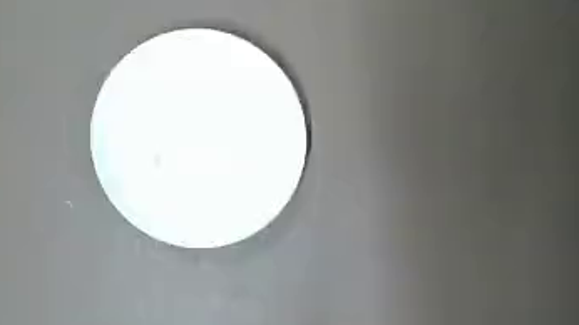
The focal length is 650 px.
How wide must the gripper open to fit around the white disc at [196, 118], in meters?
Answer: About 0.19 meters, judging by the image.
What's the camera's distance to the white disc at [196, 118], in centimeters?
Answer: I'd estimate 57 centimeters.
